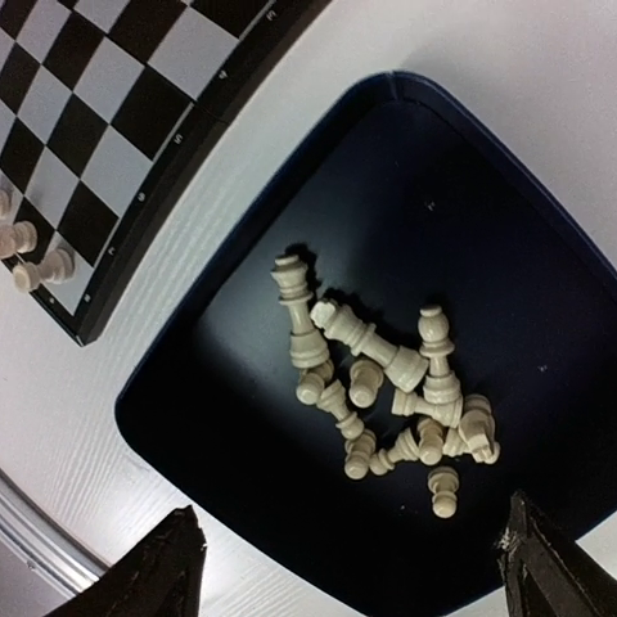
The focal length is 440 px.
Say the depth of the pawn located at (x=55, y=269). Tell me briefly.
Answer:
The camera is 0.184 m from the pawn located at (x=55, y=269).
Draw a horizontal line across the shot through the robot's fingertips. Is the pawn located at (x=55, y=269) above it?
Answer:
Yes.
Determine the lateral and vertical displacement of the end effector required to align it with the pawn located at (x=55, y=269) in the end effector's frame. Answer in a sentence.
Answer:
It's 0.145 m left and 0.024 m up in the gripper's frame.
